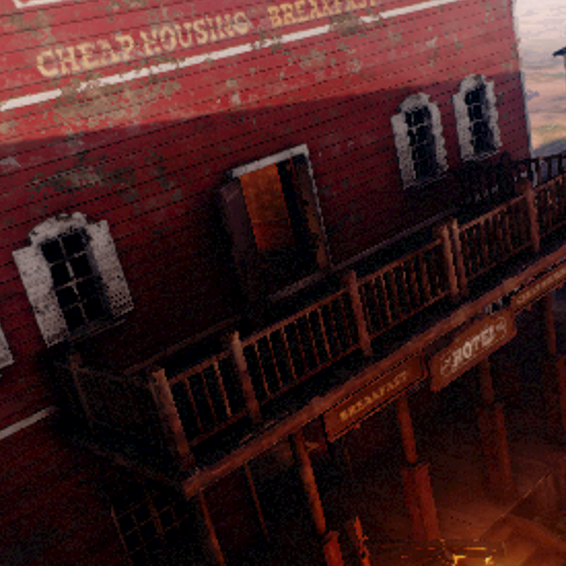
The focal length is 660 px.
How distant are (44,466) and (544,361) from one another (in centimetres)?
878

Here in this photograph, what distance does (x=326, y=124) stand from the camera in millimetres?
12425

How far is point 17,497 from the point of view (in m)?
8.36

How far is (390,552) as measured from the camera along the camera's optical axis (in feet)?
24.8

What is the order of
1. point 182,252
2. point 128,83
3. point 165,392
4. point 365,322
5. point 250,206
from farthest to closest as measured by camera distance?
1. point 250,206
2. point 182,252
3. point 128,83
4. point 365,322
5. point 165,392

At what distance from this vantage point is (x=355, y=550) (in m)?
7.66

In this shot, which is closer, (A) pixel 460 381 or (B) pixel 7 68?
(B) pixel 7 68

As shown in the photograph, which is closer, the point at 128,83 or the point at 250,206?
the point at 128,83

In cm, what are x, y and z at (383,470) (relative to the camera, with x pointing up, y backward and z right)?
(-371, -1303, 189)

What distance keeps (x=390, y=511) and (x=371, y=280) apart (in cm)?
520

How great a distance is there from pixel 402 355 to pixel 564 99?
5011 centimetres

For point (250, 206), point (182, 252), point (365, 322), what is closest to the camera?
point (365, 322)

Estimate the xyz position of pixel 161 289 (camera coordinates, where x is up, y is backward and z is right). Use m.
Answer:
(-0.13, -10.01, -1.91)

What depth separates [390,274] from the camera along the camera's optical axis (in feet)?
28.8

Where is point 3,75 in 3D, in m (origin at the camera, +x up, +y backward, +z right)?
(2.66, -8.38, -3.64)

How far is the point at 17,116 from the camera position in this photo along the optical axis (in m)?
8.47

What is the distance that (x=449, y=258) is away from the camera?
951 cm

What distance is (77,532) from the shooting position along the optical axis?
8.95 m

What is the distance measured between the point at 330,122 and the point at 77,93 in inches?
195

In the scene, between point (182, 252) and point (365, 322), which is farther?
point (182, 252)

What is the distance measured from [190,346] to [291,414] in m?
3.46

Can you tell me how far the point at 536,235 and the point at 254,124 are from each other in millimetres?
4682

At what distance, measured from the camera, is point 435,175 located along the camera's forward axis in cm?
1451
